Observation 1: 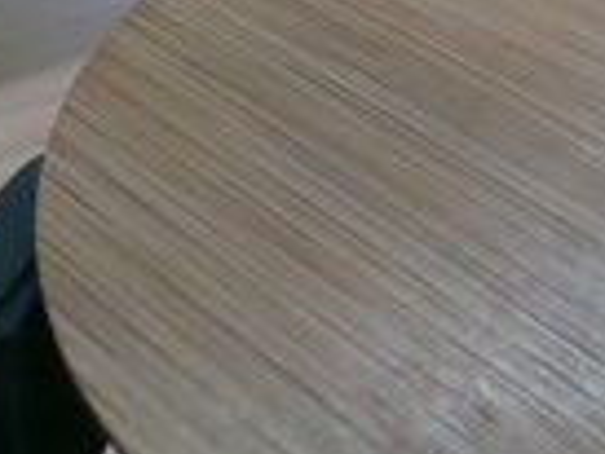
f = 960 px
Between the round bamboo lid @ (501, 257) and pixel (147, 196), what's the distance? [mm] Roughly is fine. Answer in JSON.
{"answer_mm": 23}
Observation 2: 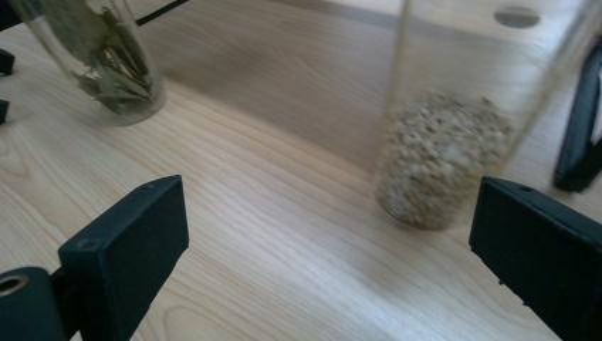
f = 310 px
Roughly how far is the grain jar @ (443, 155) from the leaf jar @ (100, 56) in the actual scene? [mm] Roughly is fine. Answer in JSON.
{"answer_mm": 238}
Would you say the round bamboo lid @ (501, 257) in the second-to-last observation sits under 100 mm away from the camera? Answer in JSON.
{"answer": true}
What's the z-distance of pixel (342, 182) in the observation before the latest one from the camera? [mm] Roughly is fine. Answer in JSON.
{"answer_mm": 64}
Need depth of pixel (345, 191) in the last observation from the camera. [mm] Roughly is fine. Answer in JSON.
{"answer_mm": 203}
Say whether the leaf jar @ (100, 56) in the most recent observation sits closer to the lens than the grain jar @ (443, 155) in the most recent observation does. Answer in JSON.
{"answer": false}
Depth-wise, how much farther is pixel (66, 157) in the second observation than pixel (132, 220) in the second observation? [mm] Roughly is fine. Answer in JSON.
{"answer_mm": 178}
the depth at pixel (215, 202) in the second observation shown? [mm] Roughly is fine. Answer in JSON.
{"answer_mm": 205}
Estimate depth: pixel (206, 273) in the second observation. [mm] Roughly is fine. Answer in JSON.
{"answer_mm": 174}
